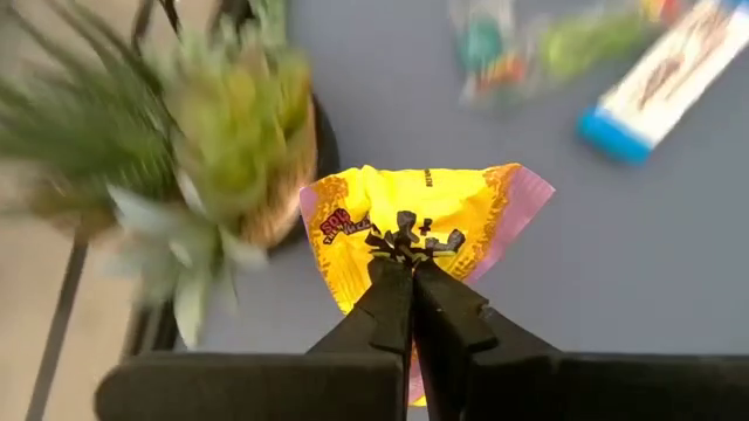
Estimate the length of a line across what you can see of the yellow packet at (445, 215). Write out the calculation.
Real size ≈ 6.6 cm
Endpoints: (313, 250), (551, 188)
Apparent size = √((551 − 313)² + (250 − 188)²) = 246 px
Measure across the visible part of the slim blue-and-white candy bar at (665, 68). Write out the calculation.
Real size ≈ 2.8 cm
Endpoints: (648, 51), (695, 98)
Apparent size = √((695 − 648)² + (98 − 51)²) = 66 px
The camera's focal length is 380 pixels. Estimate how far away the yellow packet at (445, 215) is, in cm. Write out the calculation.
Distance from the camera = focal length × real size / apparent size = 380 × 6.6 / 246 = 10.2 cm
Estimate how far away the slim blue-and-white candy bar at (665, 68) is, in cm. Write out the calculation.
Distance from the camera = focal length × real size / apparent size = 380 × 2.8 / 66 = 16.1 cm
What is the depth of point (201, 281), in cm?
13.3
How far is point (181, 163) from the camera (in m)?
0.13
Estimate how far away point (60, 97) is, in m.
0.12
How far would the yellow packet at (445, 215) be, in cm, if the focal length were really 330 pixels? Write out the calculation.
Distance from the camera = focal length × real size / apparent size = 330 × 6.6 / 246 = 8.9 cm
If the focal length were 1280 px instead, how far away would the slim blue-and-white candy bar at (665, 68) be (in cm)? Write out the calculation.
Distance from the camera = focal length × real size / apparent size = 1280 × 2.8 / 66 = 54.3 cm
